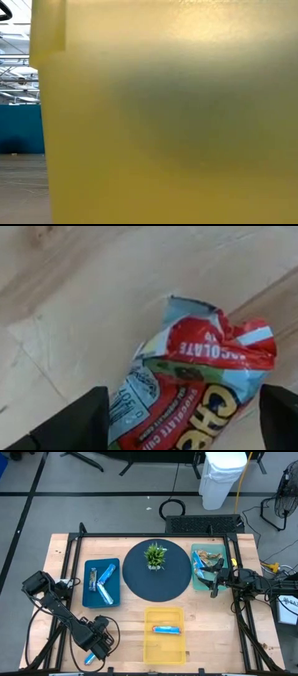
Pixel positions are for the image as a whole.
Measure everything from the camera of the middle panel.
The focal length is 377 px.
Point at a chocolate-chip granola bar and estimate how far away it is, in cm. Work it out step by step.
Position in the image: (173, 413)
Edge pixels: (117, 391), (209, 446)
Apparent size = sqrt((209 - 117)^2 + (446 - 391)^2) = 107 px
Physical size: about 2.8 cm
Distance = focal length * physical size / apparent size = 377 * 2.8 / 107 = 9.9 cm
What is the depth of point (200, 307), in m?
0.097
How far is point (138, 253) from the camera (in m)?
0.116
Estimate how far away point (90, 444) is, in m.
0.085
